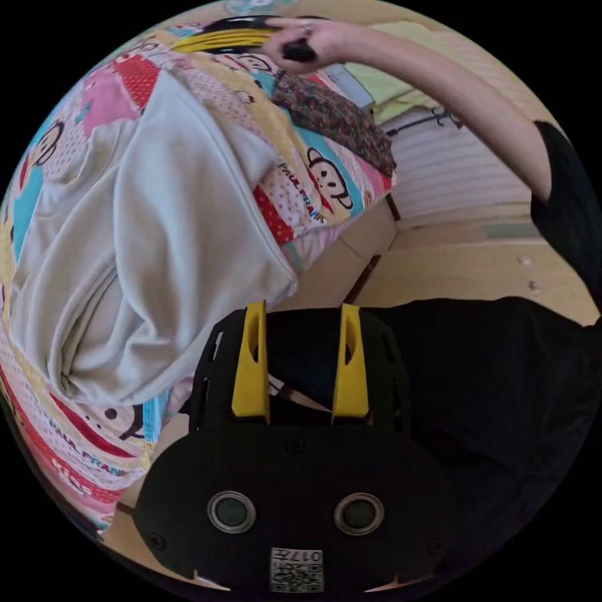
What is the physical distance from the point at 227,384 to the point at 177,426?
95.4 cm

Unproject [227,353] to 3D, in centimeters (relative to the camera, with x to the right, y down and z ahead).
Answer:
(-3.7, 2.3, 8.2)

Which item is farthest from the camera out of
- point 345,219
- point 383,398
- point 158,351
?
point 345,219

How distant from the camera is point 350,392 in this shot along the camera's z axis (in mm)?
67

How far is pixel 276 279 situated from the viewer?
27.3 cm

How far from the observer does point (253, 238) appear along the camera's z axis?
234mm

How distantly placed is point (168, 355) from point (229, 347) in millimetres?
159

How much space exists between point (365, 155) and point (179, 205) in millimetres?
616

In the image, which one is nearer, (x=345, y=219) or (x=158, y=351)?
(x=158, y=351)

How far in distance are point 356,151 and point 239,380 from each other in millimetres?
687

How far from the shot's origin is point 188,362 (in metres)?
0.199

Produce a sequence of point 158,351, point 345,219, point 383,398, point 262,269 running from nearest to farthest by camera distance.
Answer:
point 383,398 < point 158,351 < point 262,269 < point 345,219

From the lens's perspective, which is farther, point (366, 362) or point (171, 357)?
point (171, 357)

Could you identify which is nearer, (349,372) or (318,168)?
(349,372)

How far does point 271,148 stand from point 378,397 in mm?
410

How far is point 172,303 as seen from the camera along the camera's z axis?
0.172 meters

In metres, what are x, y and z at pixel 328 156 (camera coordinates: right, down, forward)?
(0.071, -0.402, 0.370)

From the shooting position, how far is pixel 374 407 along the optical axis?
6.2 centimetres

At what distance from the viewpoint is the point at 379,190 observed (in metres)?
0.509

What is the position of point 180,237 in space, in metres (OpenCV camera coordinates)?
(-0.147, -0.084, 0.174)

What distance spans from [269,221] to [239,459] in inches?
11.12

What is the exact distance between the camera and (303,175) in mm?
317

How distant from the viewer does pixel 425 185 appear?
1.406 m
